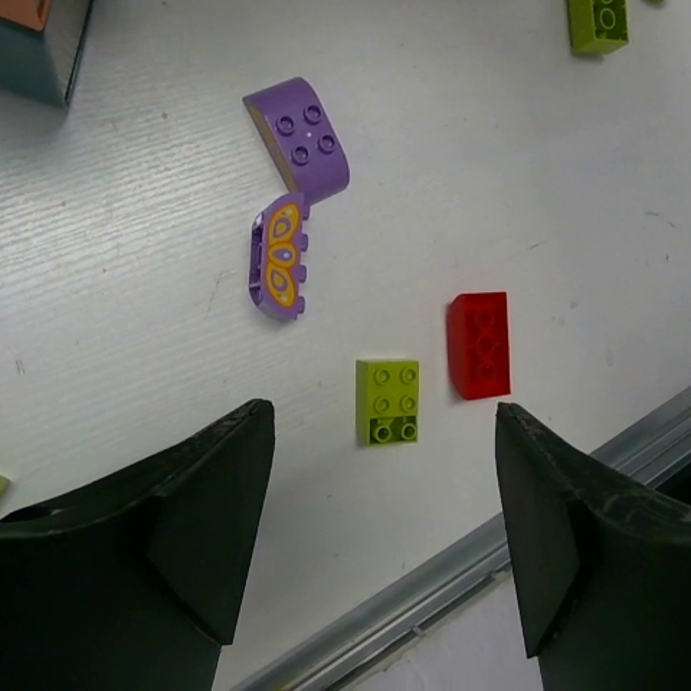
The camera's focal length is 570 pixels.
camera range to the yellow-green lego seen at x=386, y=382 ... 12 inches
the green brick seen at x=603, y=39 z-depth ... 15 inches
